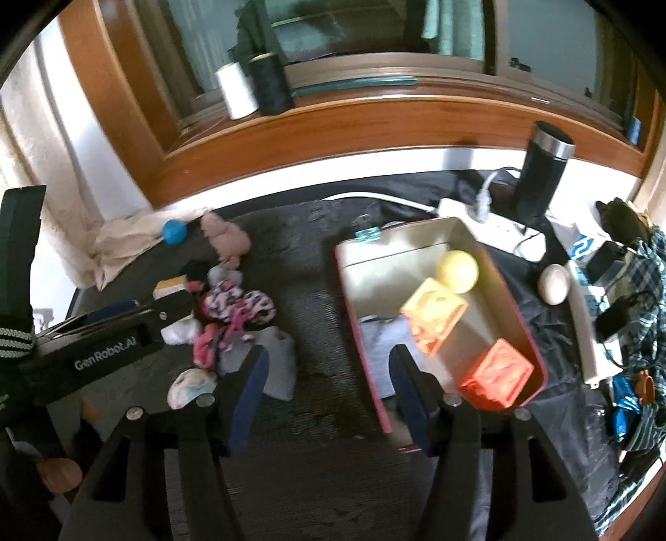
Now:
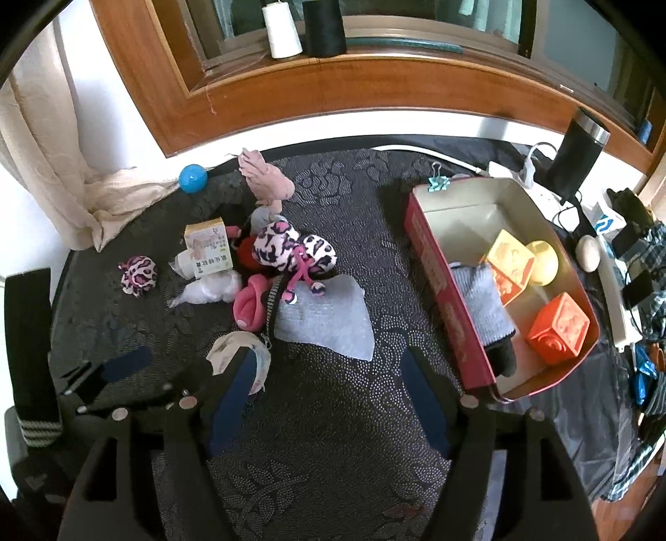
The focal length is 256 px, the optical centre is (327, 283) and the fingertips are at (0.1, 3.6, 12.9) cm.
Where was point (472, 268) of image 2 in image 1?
[381, 322]
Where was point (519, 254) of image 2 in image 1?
[446, 302]
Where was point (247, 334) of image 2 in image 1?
[201, 371]
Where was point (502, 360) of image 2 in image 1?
[401, 411]
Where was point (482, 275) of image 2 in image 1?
[390, 328]
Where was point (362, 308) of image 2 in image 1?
[284, 356]
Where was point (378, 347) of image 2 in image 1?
[299, 389]
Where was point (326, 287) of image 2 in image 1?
[254, 338]
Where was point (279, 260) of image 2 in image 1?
[223, 314]
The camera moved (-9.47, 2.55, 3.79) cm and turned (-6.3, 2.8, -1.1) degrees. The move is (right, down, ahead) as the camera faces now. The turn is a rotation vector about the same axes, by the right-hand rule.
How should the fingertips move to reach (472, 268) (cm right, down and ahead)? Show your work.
In image 1: (381, 322)
Lens distortion: too large to triangulate
Estimated depth ≈ 21.1 cm
Right of the camera ≈ 13.5 cm
Down from the camera ≈ -1.4 cm
From the fingertips = (right, down, depth) - fingertips = (13.5, -1.4, 21.1) - (0.1, 3.6, 12.9) = (13.4, -5.0, 8.2) cm
Between the fingers? no
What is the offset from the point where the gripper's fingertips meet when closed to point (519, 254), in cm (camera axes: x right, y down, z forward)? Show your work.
In image 1: (446, 302)
Lens distortion: too large to triangulate
Estimated depth ≈ 21.6 cm
Right of the camera ≈ 20.6 cm
Down from the camera ≈ -3.1 cm
From the fingertips = (right, down, depth) - fingertips = (20.6, -3.1, 21.6) - (0.1, 3.6, 12.9) = (20.5, -6.7, 8.7) cm
Between the fingers? no
